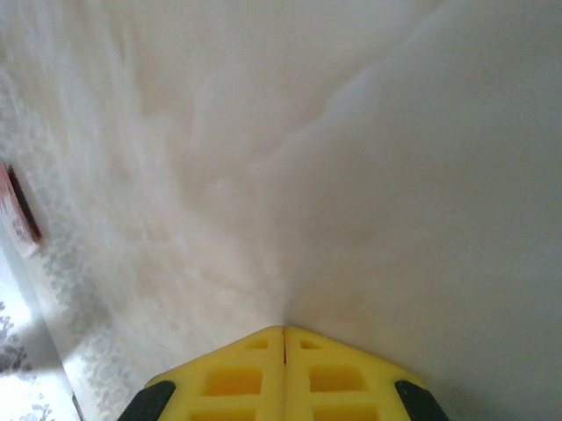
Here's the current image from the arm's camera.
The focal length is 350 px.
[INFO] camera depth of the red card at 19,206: 31 cm
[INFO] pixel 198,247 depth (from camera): 11 cm
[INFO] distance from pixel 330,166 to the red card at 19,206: 35 cm
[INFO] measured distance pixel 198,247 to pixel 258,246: 3 cm
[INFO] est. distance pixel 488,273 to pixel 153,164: 10 cm
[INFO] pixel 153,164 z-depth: 12 cm
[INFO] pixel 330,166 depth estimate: 7 cm
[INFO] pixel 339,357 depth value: 7 cm
